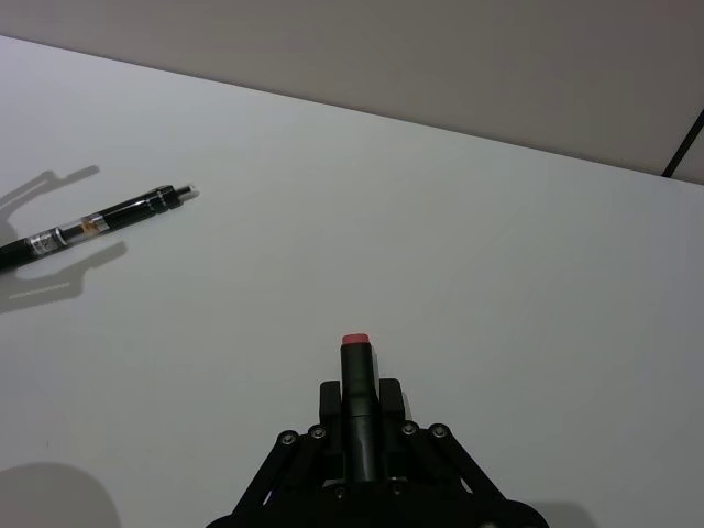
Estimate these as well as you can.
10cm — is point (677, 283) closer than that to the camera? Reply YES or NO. NO.
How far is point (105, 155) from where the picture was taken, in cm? 30.7cm.
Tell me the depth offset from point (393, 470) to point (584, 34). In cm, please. 7.0cm.
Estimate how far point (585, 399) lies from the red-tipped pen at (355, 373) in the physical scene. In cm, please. 9.7cm.
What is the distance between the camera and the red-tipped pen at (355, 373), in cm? 16.6cm.
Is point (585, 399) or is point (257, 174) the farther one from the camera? Point (257, 174).
